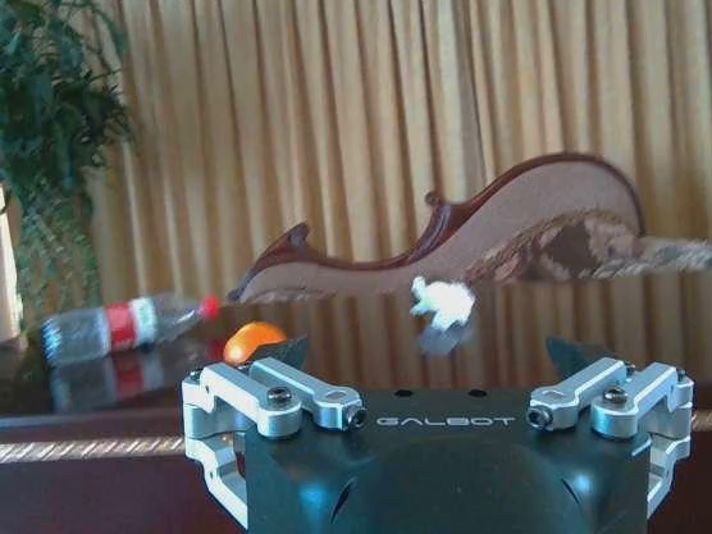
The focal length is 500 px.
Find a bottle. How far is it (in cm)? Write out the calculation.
Pixel: (92, 332)
Opposite edges: (126, 302), (135, 346)
Size in the image = sqrt((135 - 126)^2 + (346 - 302)^2) = 45 px
True size: about 5.9 cm
Depth = focal length * true size / size in the image = 500 * 5.9 / 45 = 65.6 cm
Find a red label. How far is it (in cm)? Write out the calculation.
Pixel: (121, 322)
Opposite edges: (119, 305), (125, 349)
Size in the image = sqrt((125 - 119)^2 + (349 - 305)^2) = 44 px
True size: about 5.9 cm
Depth = focal length * true size / size in the image = 500 * 5.9 / 44 = 67.0 cm
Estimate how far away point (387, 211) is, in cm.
255.5
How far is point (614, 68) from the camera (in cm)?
243.4
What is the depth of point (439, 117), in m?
2.470
